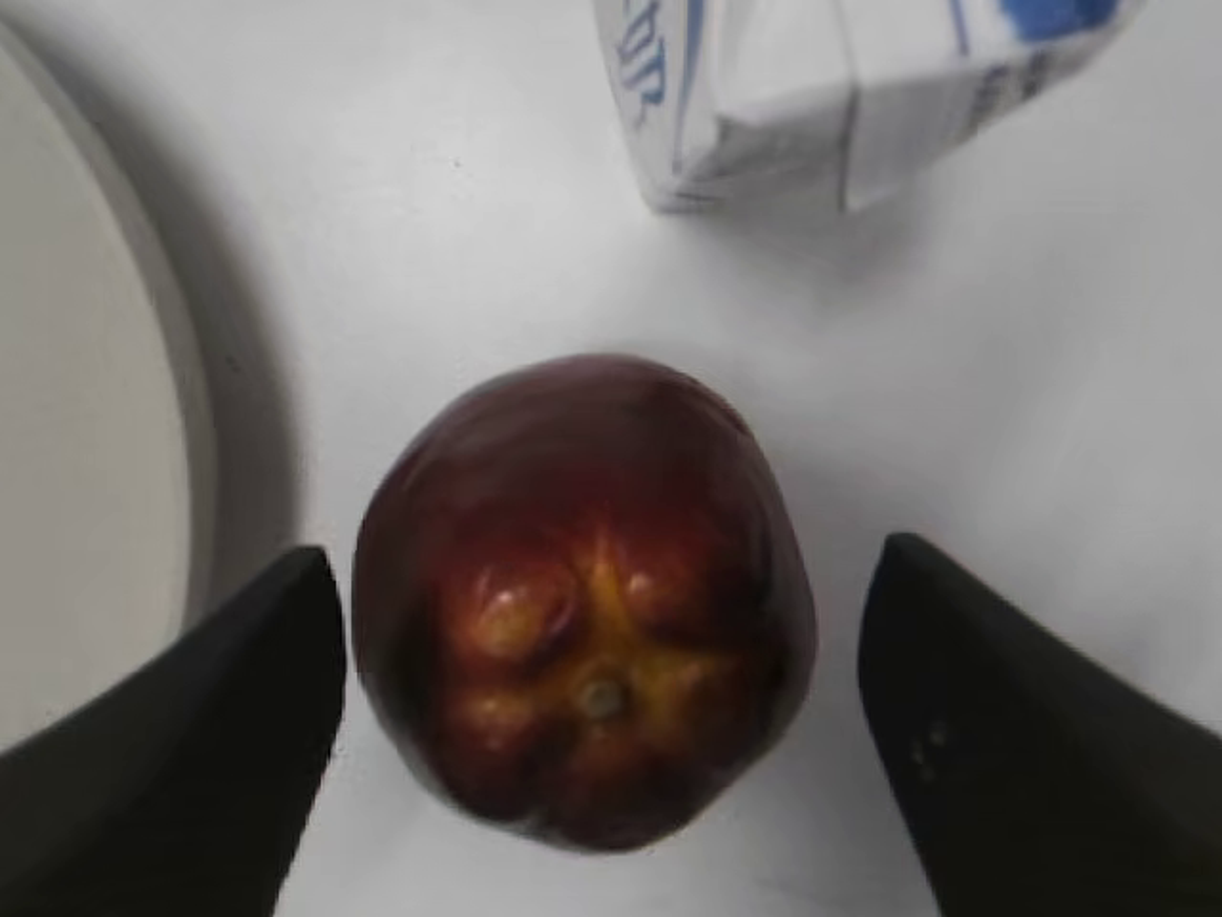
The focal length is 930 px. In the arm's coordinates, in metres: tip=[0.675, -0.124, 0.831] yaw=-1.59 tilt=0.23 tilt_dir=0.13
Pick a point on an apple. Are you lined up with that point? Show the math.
Apple: pixel (581, 593)
Going straight down, the gripper lands at: (606, 620)
Error right in the image ≈ -0.001 m
Error up in the image ≈ 0.015 m
Image right, in the arm's axes = (cos(yaw), sin(yaw)) = (cos(-1.59), sin(-1.59)) = (-0.019, -1.000)
Image up, in the arm's axes = (-sin(yaw), cos(yaw)) = (1.000, -0.019)
Move = error right × image right + error up × image up = -0.001 × (-0.019, -1.000) + 0.015 × (1.000, -0.019) = (0.015, 0.001) m
Target = tip + move = (0.675, -0.124) + (0.015, 0.001) = (0.690, -0.123) m
Distance to move = √(0.015² + 0.001²) = 0.015 m
Lined up (within 0.02 m)? 0.015 < 0.02, so yes
